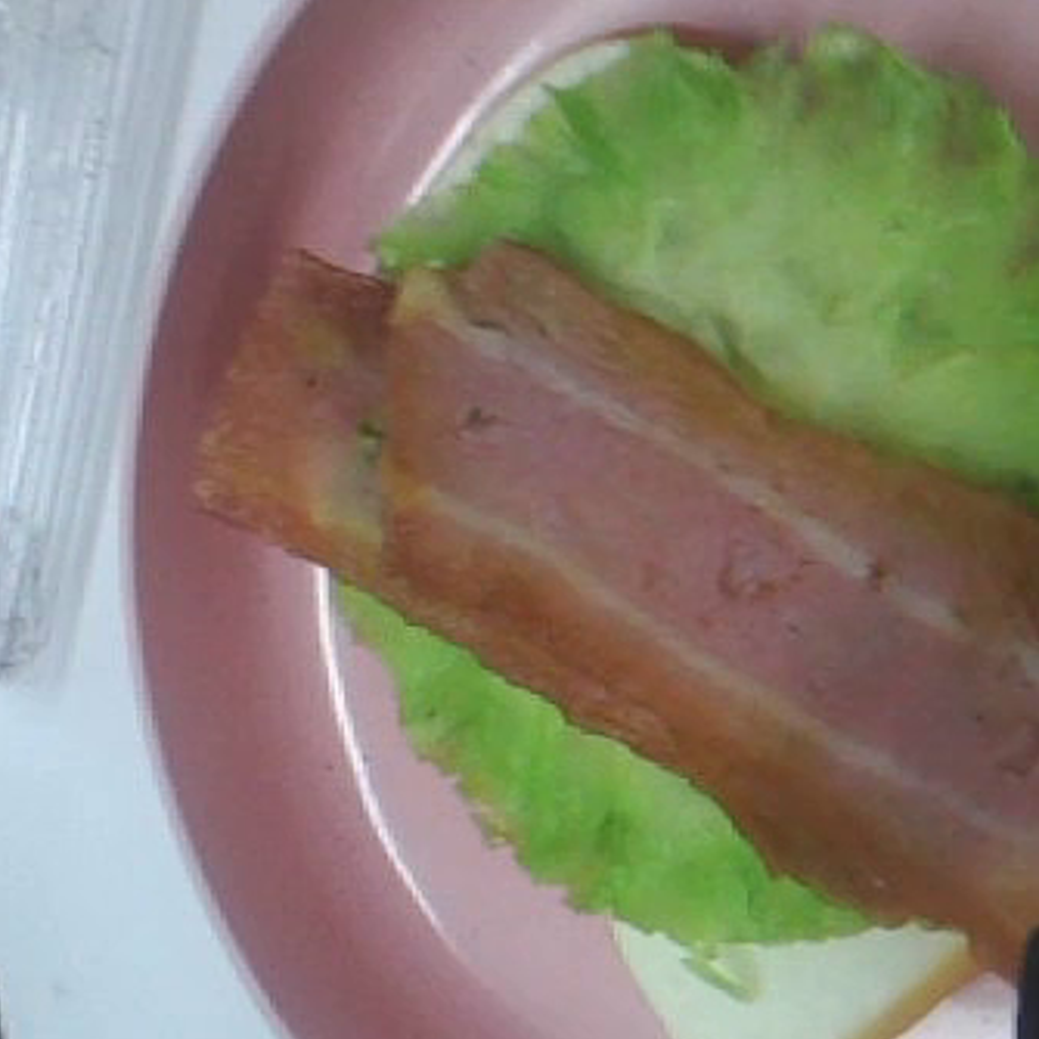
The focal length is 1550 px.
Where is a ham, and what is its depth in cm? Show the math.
Location: (938, 708)
Endpoints: (690, 775), (884, 454)
Span in the image = √((884 − 690)² + (775 − 454)²) = 375 px
True span ≈ 4.7 cm
Depth = focal length × true span / span in the image = 1550 × 4.7 / 375 = 19.4 cm
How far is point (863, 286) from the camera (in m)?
0.184
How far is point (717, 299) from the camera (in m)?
0.195
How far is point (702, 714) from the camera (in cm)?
19.7
